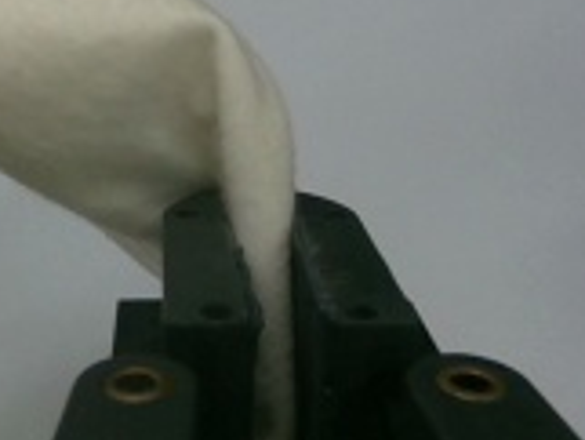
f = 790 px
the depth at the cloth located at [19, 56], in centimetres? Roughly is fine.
10 cm
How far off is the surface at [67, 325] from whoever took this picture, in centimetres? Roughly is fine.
27 cm
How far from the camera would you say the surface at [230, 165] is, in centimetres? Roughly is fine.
10 cm
